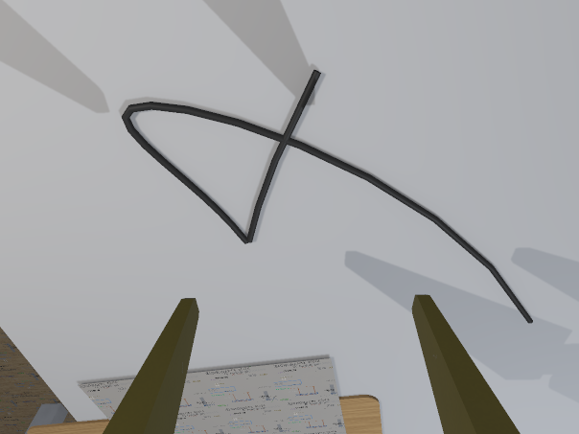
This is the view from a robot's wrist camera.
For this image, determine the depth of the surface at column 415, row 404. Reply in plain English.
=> The depth is 32.0 centimetres.
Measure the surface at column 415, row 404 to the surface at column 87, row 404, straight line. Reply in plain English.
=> Close to 28.9 centimetres.
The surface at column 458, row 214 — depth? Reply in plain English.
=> Maybe 20.6 centimetres.
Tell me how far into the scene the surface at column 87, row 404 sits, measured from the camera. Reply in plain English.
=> The surface at column 87, row 404 sits about 32.5 centimetres away.
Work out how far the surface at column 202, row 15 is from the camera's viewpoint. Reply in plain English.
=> 15.1 centimetres.
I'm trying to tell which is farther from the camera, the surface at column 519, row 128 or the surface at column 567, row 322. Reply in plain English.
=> The surface at column 567, row 322, I'd say.
